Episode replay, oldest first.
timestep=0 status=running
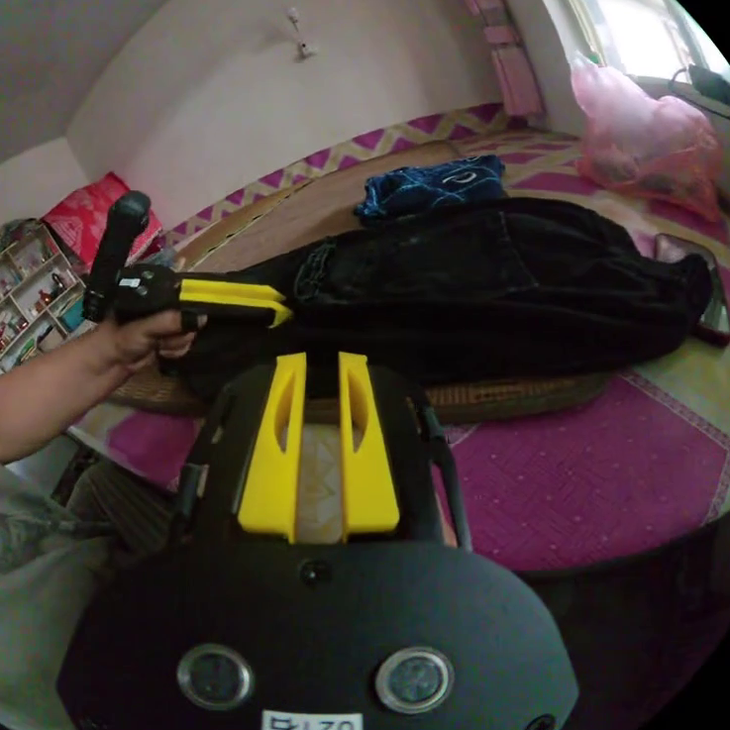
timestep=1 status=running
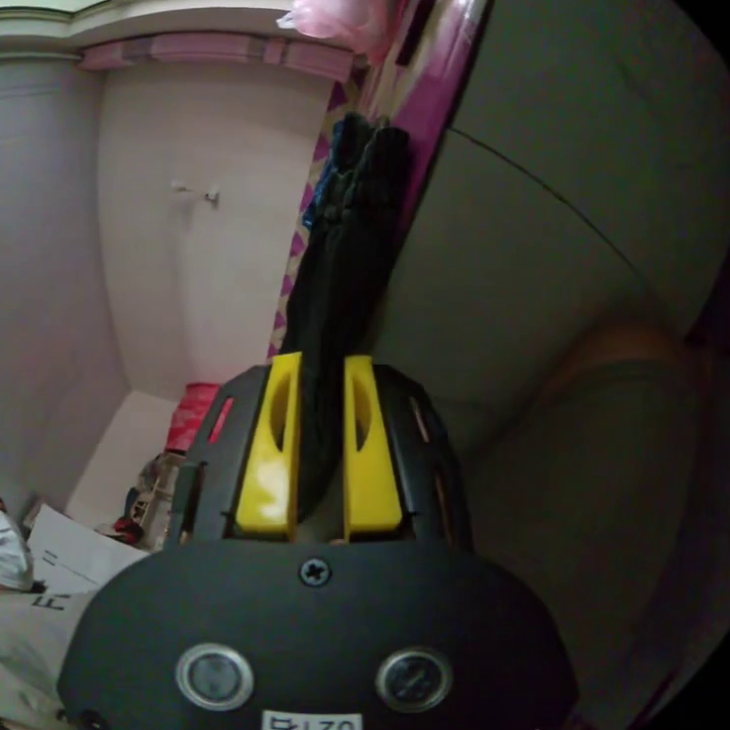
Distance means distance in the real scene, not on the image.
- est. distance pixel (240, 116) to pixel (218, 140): 1.0ft
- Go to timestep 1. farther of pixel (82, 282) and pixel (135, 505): pixel (135, 505)
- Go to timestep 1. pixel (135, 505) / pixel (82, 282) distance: 8.9ft
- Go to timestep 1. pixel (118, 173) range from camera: 5.2ft
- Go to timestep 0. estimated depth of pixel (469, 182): 1.7ft
